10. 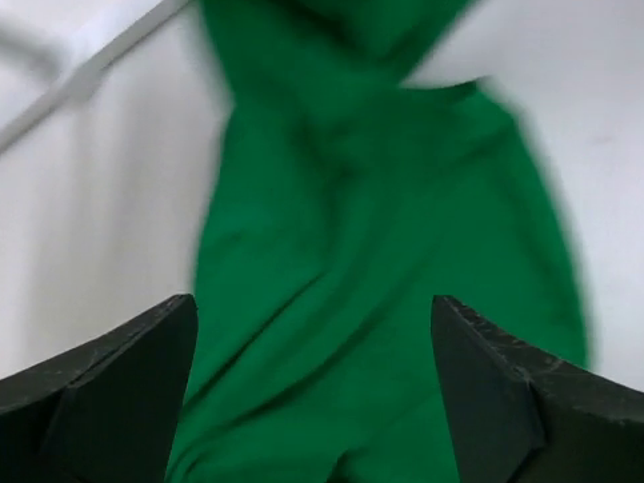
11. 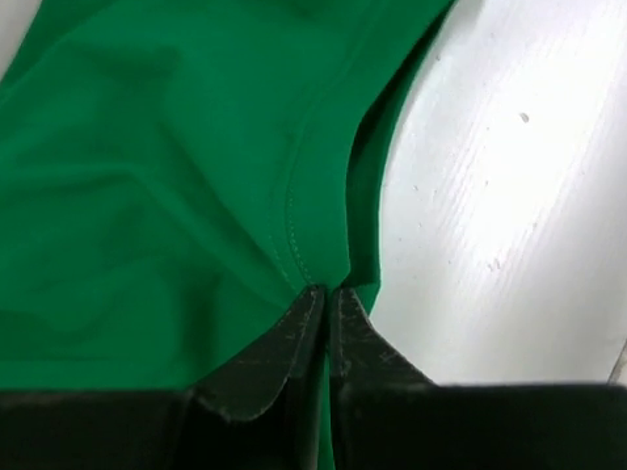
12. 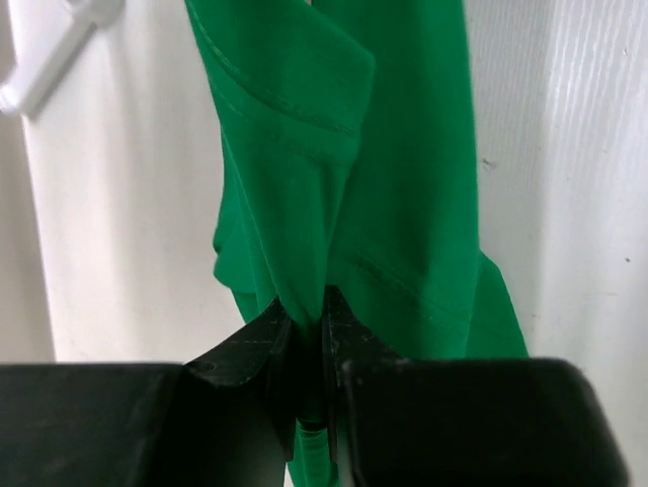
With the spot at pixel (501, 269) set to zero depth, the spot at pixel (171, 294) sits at 0.147 metres.
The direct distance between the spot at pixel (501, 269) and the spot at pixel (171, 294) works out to 0.304 metres.
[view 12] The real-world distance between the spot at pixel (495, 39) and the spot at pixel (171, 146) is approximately 0.274 metres.
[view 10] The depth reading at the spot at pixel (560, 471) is 0.065 metres.
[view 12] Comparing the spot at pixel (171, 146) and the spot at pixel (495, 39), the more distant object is the spot at pixel (171, 146).
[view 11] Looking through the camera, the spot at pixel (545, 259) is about 0.291 metres away.
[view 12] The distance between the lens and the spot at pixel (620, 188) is 0.212 metres.
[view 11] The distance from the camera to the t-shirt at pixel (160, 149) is 0.243 metres.
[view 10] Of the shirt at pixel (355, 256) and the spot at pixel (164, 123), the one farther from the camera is the spot at pixel (164, 123).
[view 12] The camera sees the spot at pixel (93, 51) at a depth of 0.385 metres.
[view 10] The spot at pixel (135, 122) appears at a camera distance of 0.432 metres.
